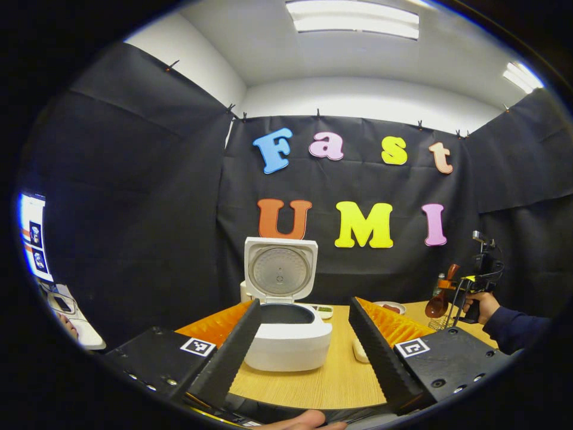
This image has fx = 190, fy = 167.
[request] Ranking the holder seen at (436,324) and the cooker seen at (289,334) by distance from the camera, which comes out farther?
[reply] The holder.
[request] Which object has the greater depth, the point at (227,103) or the point at (331,212)?
[reply] The point at (227,103).
[request] Estimate depth: the point at (452,165).
[reply] 0.93 metres.
[request] Tell me: the point at (173,108) or the point at (390,148), which is nearer the camera?
[reply] The point at (173,108).
[request] Next, the distance between the holder seen at (436,324) and the cooker seen at (289,334).
[reply] 0.64 metres.
[request] how far past the point at (205,321) is the point at (381,142), depth-wise
[reply] 0.97 metres.
